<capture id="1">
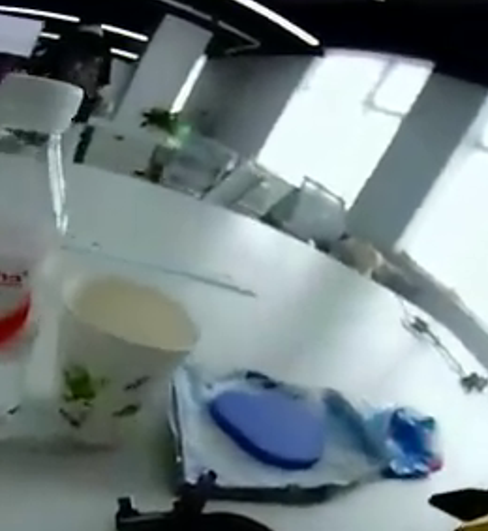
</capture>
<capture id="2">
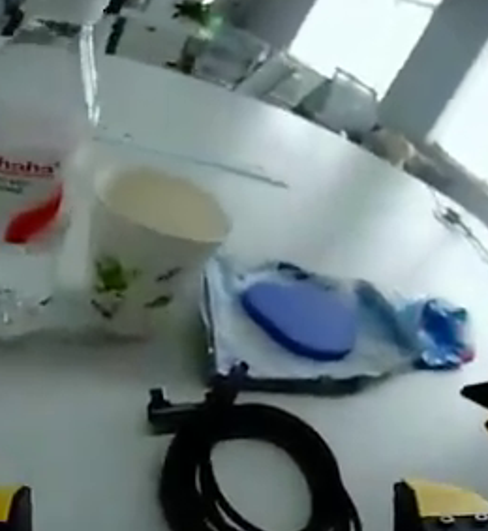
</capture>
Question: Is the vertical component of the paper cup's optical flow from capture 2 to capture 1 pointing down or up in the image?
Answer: down

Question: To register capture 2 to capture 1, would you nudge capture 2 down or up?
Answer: down

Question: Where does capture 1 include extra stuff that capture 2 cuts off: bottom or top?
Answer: top

